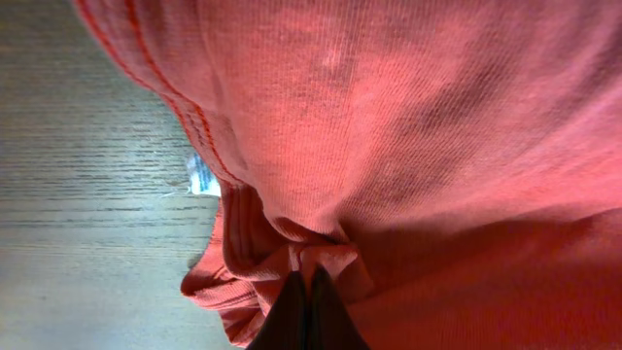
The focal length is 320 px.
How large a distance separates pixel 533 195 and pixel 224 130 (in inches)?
4.74

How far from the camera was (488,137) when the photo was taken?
3.89 inches

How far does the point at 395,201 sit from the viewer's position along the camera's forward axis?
119 millimetres

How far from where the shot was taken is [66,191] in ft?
0.454

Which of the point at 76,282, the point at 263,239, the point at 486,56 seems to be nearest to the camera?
the point at 486,56

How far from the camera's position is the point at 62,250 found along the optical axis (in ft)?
0.562

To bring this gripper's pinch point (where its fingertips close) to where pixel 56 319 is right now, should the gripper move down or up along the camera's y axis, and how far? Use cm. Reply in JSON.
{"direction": "down", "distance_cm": 7.5}

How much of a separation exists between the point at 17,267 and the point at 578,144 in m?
0.284

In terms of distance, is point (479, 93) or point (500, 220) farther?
point (500, 220)

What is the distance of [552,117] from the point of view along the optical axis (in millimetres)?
94

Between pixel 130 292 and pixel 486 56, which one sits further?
pixel 130 292

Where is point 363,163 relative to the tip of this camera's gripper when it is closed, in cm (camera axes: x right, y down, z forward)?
(1.9, -3.8, 1.3)

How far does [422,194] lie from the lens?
0.116 meters

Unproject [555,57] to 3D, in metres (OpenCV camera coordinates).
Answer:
(0.065, -0.031, 0.083)

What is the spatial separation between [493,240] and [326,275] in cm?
9.6

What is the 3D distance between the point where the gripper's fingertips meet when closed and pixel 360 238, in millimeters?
47

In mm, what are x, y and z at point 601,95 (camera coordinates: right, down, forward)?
(84, -23, 90)

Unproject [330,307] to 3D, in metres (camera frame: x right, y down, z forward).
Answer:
(0.004, 0.029, 0.070)

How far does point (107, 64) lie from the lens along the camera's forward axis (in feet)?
0.323

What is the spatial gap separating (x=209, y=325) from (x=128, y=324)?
6.4 cm

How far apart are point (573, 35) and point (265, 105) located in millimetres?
82

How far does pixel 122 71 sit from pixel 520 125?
12.4 cm

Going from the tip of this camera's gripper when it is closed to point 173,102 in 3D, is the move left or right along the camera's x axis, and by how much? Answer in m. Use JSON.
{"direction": "left", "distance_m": 0.044}

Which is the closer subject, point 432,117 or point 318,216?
point 432,117

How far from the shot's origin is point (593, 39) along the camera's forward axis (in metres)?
0.081

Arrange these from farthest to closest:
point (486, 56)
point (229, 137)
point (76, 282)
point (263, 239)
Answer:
point (76, 282)
point (263, 239)
point (229, 137)
point (486, 56)

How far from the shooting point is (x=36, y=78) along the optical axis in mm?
103
